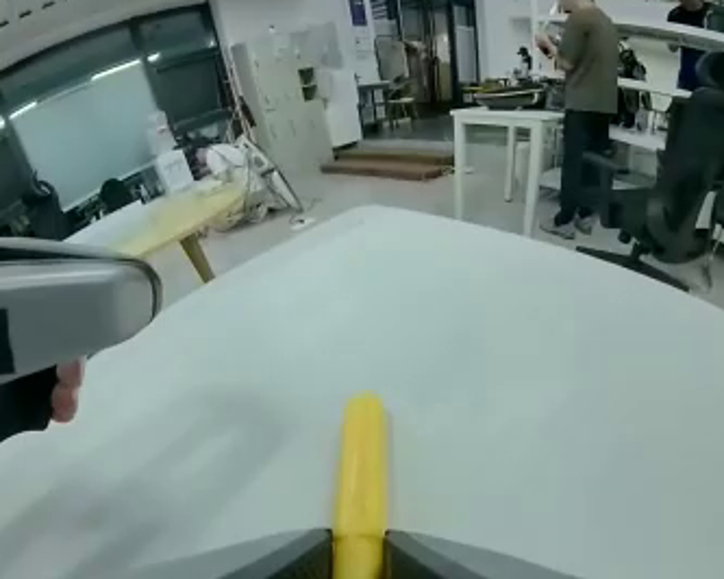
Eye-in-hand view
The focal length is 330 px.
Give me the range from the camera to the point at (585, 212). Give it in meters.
~2.070 m

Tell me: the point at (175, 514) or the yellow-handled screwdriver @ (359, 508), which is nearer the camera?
the yellow-handled screwdriver @ (359, 508)

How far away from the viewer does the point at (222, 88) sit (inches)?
~159.3 in

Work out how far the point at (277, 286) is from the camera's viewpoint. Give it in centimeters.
~28.9 cm

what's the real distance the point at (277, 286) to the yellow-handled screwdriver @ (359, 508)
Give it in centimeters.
~22.1 cm

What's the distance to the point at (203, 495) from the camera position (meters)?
~0.131 m

